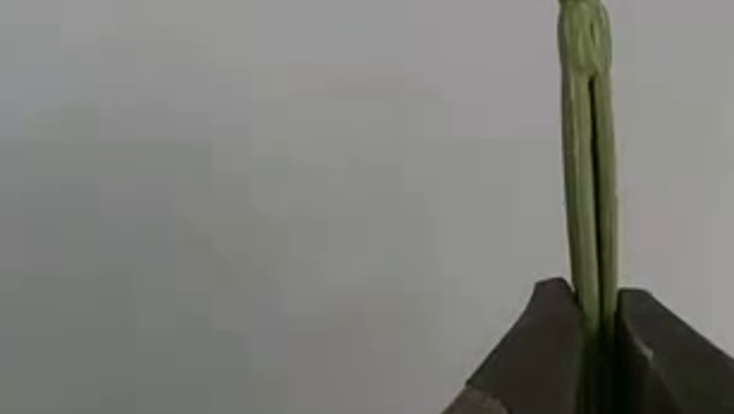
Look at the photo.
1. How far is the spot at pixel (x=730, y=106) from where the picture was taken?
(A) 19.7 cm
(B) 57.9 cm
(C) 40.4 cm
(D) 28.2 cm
A
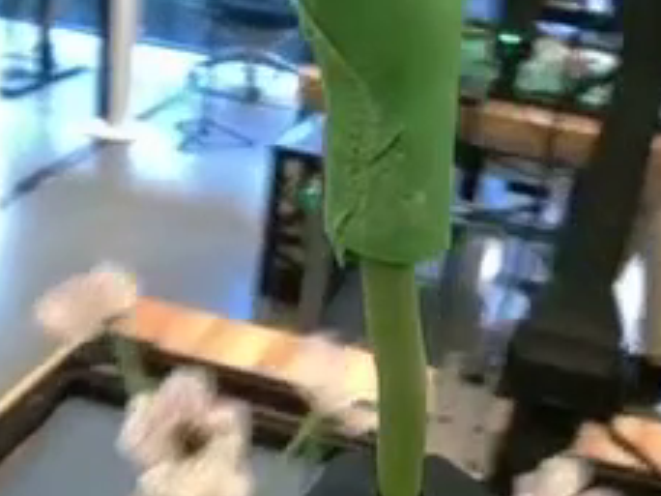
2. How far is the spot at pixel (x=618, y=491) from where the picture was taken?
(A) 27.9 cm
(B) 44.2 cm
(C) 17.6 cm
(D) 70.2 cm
D
